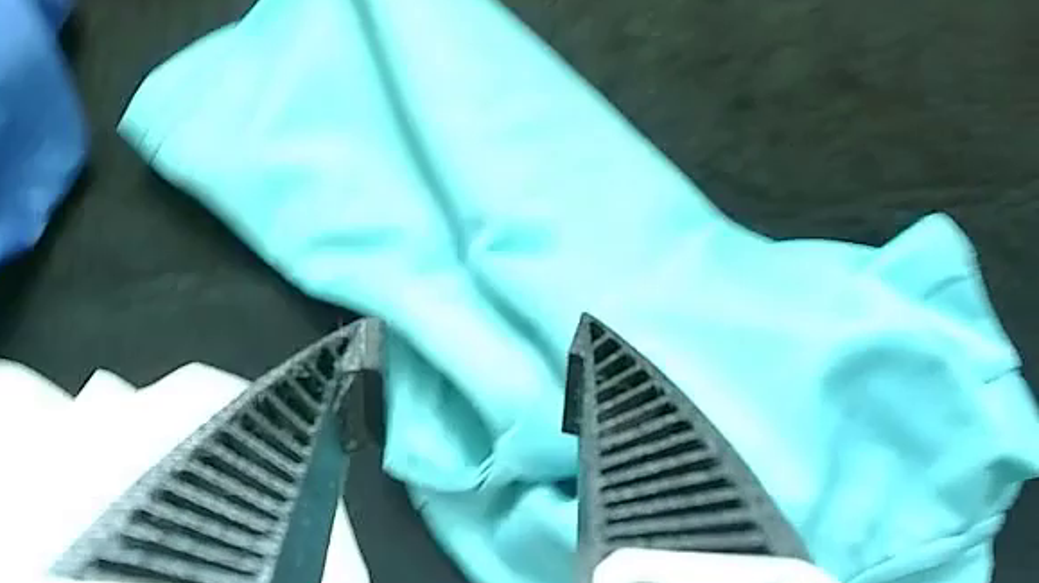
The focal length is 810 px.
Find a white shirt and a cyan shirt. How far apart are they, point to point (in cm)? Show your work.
White shirt: at (34, 426), depth ~ 27.8 cm
Cyan shirt: at (573, 255), depth ~ 28.8 cm
Offset across the image ~ 19.4 cm
Depth offset = 28.8 - 27.8 = 1.0 cm
Total distance = sqrt(offset across the image**2 + depth offset**2) = sqrt(19.4**2 + 1.0**2) = 19.4 cm
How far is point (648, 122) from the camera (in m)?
0.33
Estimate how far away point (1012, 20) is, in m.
0.34
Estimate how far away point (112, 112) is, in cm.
33.7
